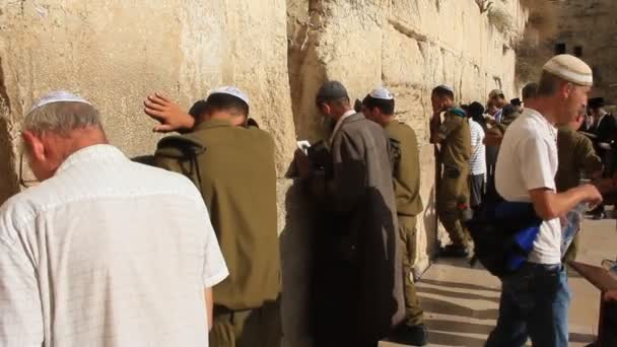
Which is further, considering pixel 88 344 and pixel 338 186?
pixel 338 186

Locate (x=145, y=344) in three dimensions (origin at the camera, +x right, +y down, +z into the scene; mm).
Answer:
(-393, 413, 1503)

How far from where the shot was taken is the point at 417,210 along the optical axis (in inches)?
166

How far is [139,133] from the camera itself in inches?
93.4

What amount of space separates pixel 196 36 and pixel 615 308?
2255mm

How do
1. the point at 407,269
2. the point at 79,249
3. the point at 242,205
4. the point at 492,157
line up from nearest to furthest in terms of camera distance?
the point at 79,249, the point at 242,205, the point at 407,269, the point at 492,157

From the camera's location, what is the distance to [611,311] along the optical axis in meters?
2.88

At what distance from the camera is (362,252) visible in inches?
129

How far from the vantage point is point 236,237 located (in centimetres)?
223

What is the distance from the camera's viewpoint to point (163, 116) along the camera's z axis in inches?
89.3

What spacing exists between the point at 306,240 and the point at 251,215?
1253 mm

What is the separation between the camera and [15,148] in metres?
1.99

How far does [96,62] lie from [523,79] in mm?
14698

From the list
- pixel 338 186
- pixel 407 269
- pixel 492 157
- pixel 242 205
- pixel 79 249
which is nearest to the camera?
pixel 79 249

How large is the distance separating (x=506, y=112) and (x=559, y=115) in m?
3.76

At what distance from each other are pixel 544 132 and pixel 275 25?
1.50 meters

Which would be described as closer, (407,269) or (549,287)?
(549,287)

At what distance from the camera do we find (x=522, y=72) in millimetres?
15320

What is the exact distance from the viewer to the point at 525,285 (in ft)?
8.38

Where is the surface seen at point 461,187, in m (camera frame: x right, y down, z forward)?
(1.46, 0.13, 5.94)

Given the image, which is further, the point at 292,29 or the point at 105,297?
the point at 292,29

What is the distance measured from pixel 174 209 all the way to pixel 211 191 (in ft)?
1.93

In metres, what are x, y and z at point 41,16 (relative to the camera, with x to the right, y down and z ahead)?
(-0.85, -0.50, 1.99)
